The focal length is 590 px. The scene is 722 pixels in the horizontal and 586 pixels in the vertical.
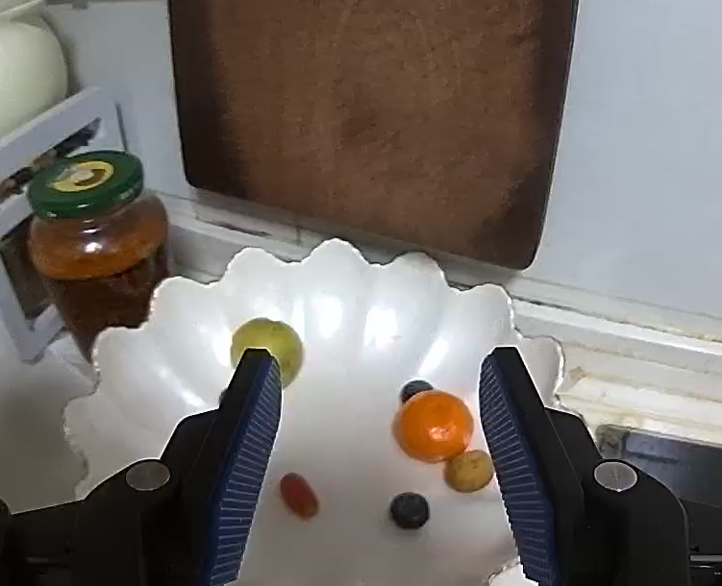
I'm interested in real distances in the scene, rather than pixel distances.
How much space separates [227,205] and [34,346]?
0.649ft

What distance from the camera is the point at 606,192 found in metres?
0.34

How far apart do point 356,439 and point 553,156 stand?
0.680 ft

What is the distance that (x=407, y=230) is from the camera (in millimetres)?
376

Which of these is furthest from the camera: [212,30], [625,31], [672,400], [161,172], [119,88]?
[161,172]

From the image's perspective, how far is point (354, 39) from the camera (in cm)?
31.7

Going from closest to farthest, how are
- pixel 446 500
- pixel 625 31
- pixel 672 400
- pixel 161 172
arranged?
pixel 625 31, pixel 446 500, pixel 672 400, pixel 161 172

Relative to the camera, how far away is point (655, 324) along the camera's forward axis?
14.98 inches

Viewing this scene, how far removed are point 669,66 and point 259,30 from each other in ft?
0.81

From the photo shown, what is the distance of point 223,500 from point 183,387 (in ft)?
1.03

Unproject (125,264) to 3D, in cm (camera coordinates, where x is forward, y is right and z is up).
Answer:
(35.7, -15.0, 1.5)

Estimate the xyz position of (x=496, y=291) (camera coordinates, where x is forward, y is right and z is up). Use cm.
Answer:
(38.1, 8.8, 0.0)

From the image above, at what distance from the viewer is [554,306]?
40.7cm

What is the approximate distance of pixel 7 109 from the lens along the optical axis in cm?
36.9

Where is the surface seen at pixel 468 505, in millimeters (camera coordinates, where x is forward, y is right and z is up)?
(318, 59, -122)

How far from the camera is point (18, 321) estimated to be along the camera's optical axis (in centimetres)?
38.8

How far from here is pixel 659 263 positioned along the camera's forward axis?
13.88 inches

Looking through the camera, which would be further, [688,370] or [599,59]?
[688,370]

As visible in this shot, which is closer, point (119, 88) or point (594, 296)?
point (594, 296)

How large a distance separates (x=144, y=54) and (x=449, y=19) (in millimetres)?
263

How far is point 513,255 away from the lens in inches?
13.80

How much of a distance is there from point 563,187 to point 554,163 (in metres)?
0.04

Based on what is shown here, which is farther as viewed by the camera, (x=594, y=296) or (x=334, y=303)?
(x=334, y=303)
